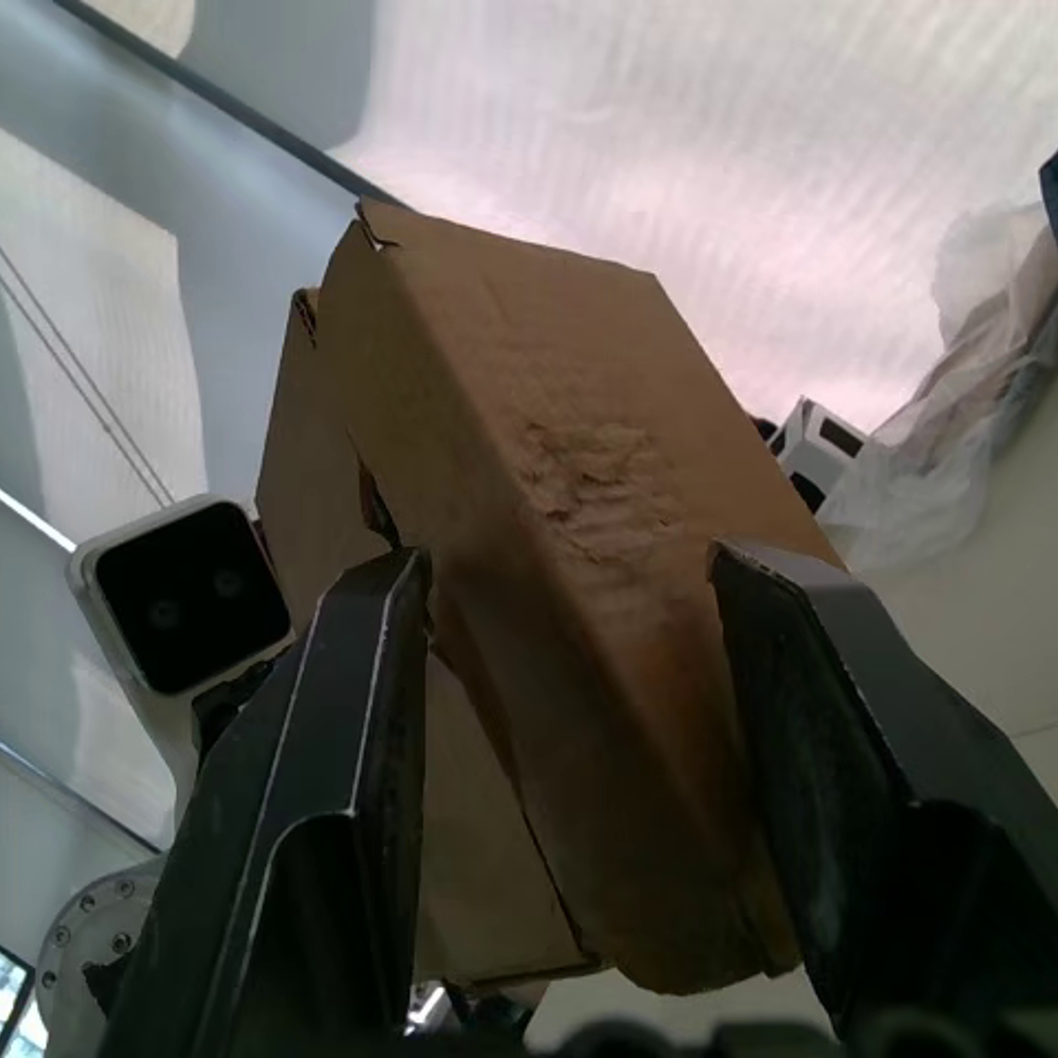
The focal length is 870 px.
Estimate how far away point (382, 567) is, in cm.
8.9
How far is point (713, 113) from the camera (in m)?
0.791
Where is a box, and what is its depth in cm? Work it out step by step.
Location: (543, 424)
Endpoints: (449, 222), (784, 907)
Size in the image = sqrt((784 - 449)^2 + (907 - 222)^2) = 763 px
Physical size: about 9.2 cm
Distance from the camera = focal length * physical size / size in the image = 870 * 9.2 / 763 = 10.5 cm
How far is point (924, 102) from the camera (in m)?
0.688
